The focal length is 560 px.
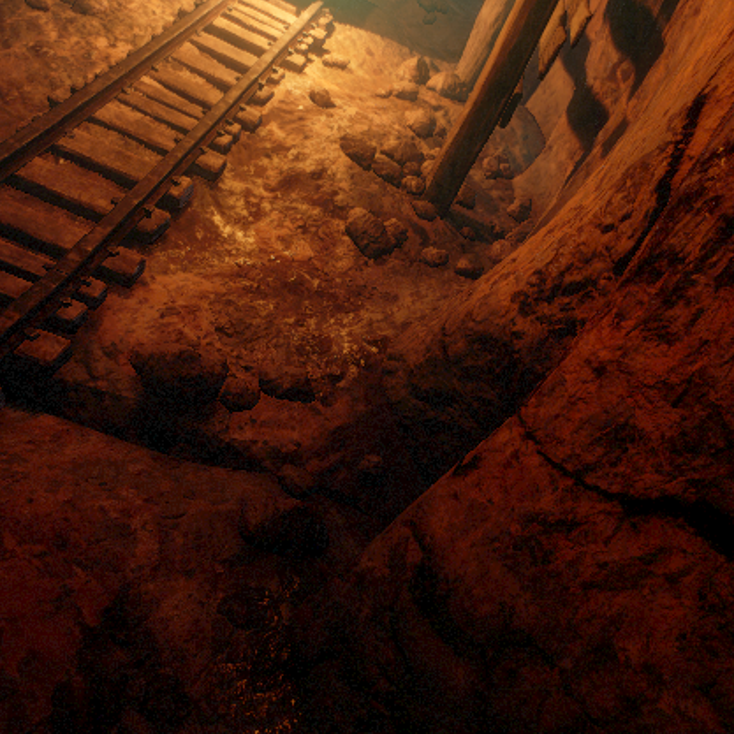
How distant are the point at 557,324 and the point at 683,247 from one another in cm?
89

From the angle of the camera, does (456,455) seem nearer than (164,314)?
Yes

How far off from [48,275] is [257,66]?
9.90ft

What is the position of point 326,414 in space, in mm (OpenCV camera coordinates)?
(-213, 255, 2937)

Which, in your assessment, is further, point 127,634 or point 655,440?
point 127,634

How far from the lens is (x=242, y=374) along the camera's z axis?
9.87 feet

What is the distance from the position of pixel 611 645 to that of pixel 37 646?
1.61 metres

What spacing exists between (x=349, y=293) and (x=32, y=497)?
91.2 inches

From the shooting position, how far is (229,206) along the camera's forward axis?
13.1 ft

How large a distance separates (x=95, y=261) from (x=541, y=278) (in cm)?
227

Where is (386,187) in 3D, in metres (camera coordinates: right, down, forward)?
(0.15, -1.40, 4.50)

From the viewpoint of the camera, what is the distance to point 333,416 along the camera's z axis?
116 inches

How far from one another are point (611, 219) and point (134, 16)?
462 centimetres

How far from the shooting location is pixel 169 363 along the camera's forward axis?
2.71 meters

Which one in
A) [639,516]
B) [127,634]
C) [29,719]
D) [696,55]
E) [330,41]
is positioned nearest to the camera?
[639,516]

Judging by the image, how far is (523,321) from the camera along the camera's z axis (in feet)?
7.97

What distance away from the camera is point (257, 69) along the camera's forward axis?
15.8ft

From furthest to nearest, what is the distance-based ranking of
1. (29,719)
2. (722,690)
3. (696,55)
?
(696,55) > (29,719) > (722,690)

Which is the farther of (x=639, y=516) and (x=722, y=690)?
(x=639, y=516)

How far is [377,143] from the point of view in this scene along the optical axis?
4.84 metres

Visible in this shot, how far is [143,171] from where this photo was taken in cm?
364

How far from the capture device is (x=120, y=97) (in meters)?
4.07

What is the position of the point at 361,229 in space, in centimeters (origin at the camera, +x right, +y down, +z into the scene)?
(-4, -96, 402)
